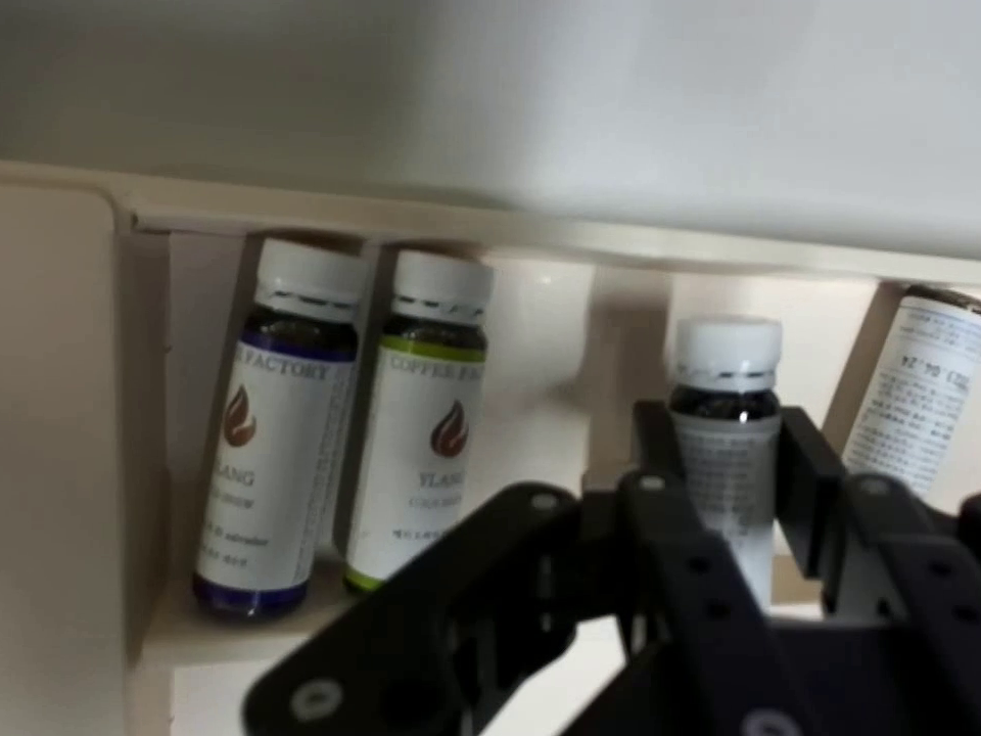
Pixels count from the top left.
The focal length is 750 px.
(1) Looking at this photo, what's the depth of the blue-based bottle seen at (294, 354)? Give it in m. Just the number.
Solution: 0.150
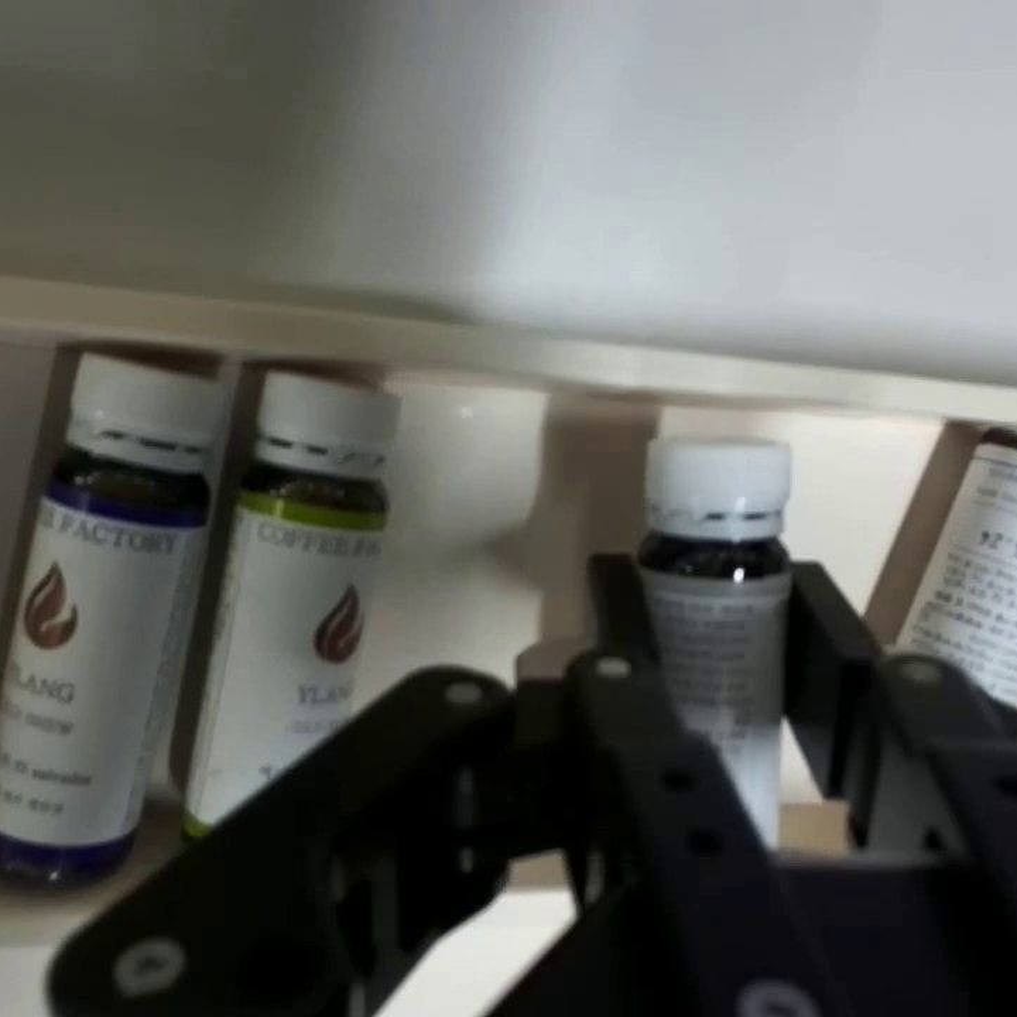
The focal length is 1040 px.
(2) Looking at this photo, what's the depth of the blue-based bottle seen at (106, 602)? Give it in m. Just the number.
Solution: 0.148
